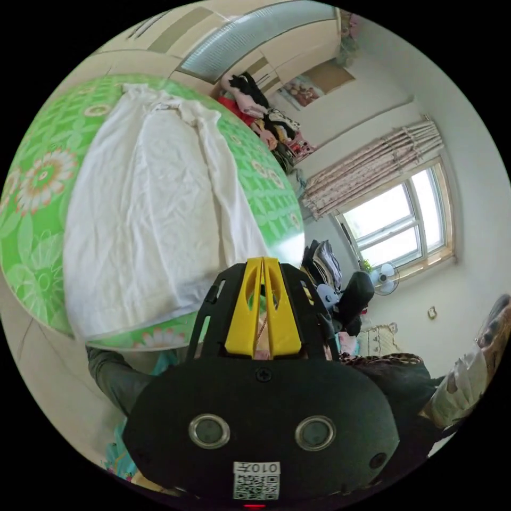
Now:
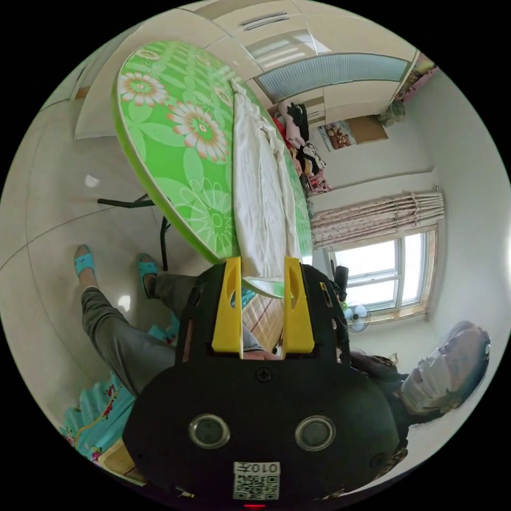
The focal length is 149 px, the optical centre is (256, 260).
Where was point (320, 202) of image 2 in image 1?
[308, 166]
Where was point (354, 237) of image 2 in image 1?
[358, 192]
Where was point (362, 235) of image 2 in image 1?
[366, 187]
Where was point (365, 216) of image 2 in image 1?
[362, 166]
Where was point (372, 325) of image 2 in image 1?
[403, 281]
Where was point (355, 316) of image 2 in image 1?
[383, 277]
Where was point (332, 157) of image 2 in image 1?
[304, 115]
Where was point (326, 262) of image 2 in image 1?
[336, 228]
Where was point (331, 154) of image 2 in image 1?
[301, 113]
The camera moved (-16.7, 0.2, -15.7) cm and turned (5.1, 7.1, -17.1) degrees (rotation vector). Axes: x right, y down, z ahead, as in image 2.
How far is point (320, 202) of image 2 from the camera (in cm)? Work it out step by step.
Same point in image 1: (308, 166)
Lens distortion: too large to triangulate
Depth ~ 212.5 cm
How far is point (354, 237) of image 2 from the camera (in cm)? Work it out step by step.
Same point in image 1: (358, 192)
Lens distortion: too large to triangulate
Depth ~ 198.7 cm
